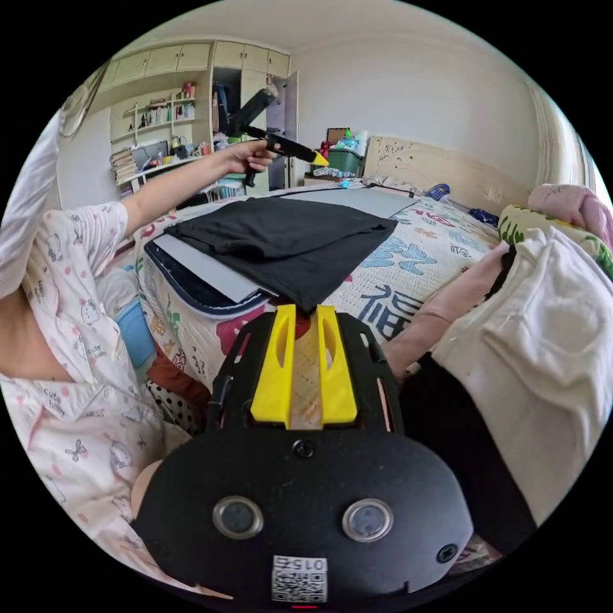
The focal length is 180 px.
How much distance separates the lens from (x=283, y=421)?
0.187 feet

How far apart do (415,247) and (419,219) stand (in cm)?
34.8

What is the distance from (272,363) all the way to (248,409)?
23 mm

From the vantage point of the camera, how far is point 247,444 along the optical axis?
4.4 centimetres

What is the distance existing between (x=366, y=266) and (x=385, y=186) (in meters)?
2.10

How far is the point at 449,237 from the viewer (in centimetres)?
46.5

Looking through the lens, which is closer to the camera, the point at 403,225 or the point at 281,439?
the point at 281,439

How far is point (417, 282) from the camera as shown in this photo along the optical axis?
0.26 m

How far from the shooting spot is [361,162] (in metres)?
2.06

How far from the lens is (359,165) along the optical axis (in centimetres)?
206.9

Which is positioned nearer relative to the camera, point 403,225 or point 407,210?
point 403,225

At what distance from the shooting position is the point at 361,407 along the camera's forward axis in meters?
0.06

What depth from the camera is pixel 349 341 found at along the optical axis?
8.9 centimetres

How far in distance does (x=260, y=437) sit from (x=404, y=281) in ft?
0.95

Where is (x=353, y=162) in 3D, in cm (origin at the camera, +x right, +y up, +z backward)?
(66.4, 208.0, -198.7)

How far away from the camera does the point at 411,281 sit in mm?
264

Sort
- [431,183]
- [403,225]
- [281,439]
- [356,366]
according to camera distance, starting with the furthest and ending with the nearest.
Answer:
[431,183], [403,225], [356,366], [281,439]

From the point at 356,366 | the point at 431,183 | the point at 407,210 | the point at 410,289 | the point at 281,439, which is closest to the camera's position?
the point at 281,439

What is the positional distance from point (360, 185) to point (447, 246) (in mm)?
1751

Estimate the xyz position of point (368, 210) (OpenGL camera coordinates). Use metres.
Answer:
(0.233, 0.376, -0.596)

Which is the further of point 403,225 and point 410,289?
point 403,225

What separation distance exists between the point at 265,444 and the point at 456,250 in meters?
0.60

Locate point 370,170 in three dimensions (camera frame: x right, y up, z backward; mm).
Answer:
(906, 1981, -2018)
